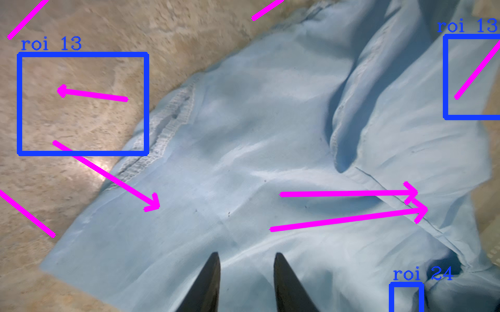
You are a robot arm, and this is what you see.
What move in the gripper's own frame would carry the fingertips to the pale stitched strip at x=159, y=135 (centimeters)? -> To get to the pale stitched strip at x=159, y=135: 5.9 centimetres left, 4.7 centimetres up and 5.5 centimetres forward.
